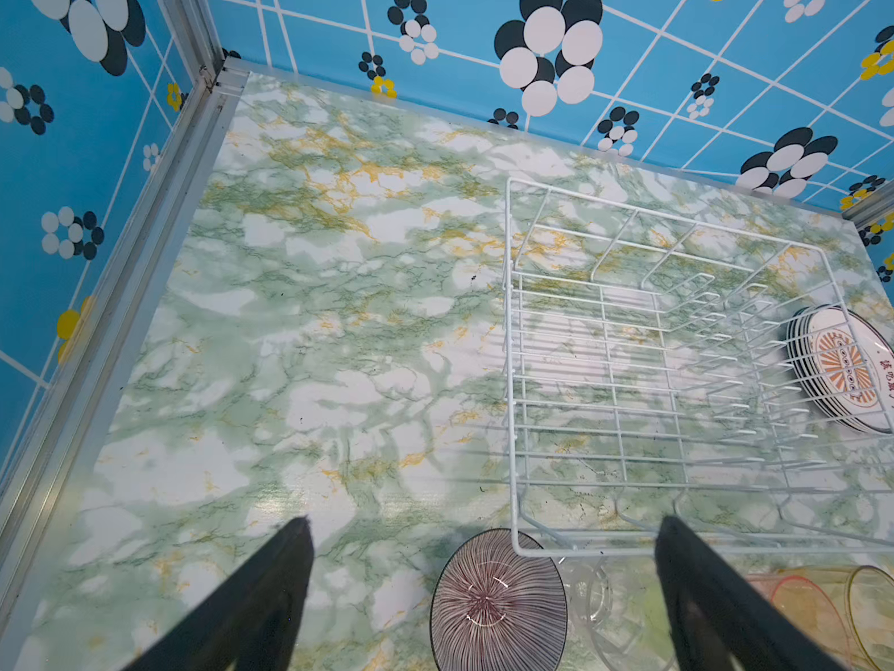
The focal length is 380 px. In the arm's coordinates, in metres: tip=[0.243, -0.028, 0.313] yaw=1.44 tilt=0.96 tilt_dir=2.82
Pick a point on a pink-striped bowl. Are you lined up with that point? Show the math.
Pink-striped bowl: pixel (496, 610)
Where the gripper would land if it went straight down: (392, 526)
Offset right in the picture ≈ 0.097 m
Offset up in the picture ≈ -0.063 m
Picture right, in the arm's axes = (cos(yaw), sin(yaw)) = (cos(1.44), sin(1.44)) = (0.130, 0.991)
Picture up, in the arm's axes = (-sin(yaw), cos(yaw)) = (-0.991, 0.130)
Move = offset right × picture right + offset up × picture up = 0.097 × (0.130, 0.991) + (-0.063) × (-0.991, 0.130) = (0.075, 0.088) m
New position = tip + move = (0.243, -0.028) + (0.075, 0.088) = (0.318, 0.060) m
Distance to move = √(0.075² + 0.088²) = 0.116 m
Lined up (within 0.02 m)? 0.116 ≥ 0.02, so no
